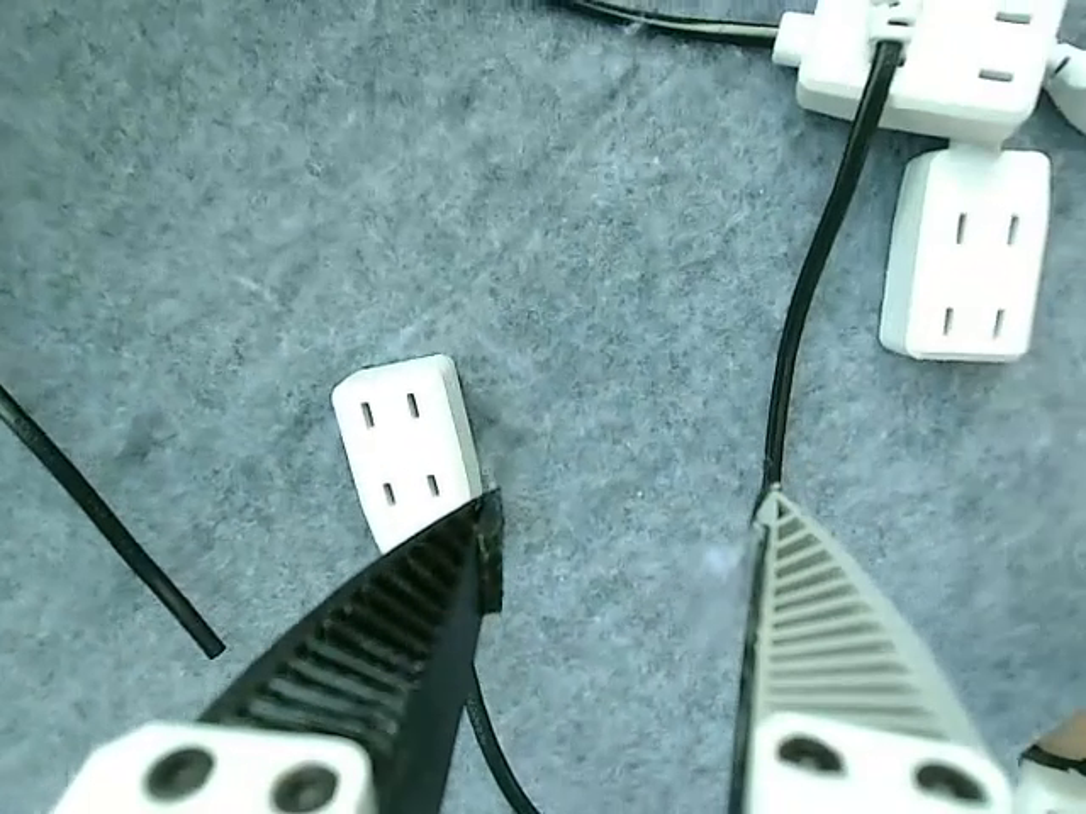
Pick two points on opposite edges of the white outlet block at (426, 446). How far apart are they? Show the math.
True span ≈ 3.2 cm
Endpoints: (351, 467), (470, 434)
Span in the image = √((470 - 351)² + (467 - 434)²) = 123 px
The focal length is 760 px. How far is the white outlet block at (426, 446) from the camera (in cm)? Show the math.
Distance from the camera = focal length · true span / span in the image = 760 · 3.2 / 123 = 19.8 cm
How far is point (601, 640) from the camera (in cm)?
22.9
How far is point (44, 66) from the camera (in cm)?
19.6
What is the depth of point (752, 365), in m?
0.208
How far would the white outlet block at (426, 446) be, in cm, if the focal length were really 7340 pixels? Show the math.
Distance from the camera = focal length · true span / span in the image = 7340 · 3.2 / 123 = 191.0 cm
